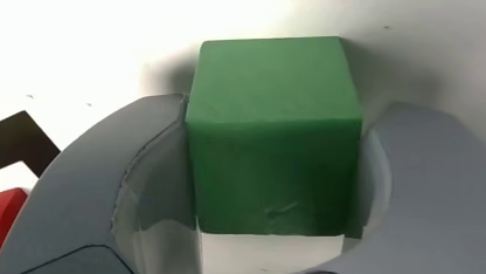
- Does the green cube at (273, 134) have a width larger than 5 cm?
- no
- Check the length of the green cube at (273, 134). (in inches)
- around 2.1 in
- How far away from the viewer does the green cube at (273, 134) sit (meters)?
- around 0.100 m
